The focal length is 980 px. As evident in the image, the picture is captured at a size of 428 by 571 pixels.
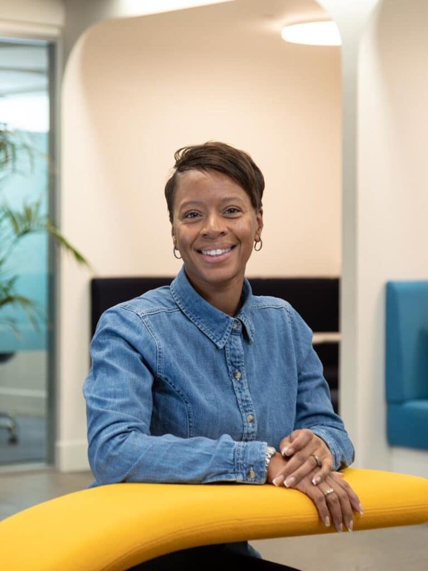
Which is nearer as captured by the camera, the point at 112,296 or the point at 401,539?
the point at 401,539

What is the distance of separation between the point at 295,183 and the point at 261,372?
18.3ft

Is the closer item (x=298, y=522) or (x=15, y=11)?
(x=298, y=522)

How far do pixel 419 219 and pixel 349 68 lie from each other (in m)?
0.95

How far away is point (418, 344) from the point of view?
5266mm

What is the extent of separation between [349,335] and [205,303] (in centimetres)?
334

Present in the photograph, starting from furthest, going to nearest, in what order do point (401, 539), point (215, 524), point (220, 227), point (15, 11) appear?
1. point (15, 11)
2. point (401, 539)
3. point (220, 227)
4. point (215, 524)

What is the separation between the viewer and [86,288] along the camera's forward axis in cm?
636

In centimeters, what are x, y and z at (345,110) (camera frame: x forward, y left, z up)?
(509, -68, 91)

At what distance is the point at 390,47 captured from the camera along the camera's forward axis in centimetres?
523

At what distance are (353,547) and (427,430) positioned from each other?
0.88 m

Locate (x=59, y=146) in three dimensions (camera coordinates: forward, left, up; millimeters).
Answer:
(6383, 1005, 900)

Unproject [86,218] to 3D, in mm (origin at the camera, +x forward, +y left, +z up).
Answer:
(6418, 835, 435)

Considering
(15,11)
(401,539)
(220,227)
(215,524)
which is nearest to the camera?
(215,524)

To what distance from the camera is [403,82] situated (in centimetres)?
533

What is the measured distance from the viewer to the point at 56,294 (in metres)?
6.40

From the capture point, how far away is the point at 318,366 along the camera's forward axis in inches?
77.8

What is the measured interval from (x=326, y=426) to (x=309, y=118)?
569 cm

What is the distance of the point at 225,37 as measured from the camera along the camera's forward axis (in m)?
6.51

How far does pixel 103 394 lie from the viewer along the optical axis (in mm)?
1697

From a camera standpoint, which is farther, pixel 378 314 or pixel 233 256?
pixel 378 314

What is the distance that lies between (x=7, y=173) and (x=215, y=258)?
462 centimetres

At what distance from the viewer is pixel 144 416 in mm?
1717
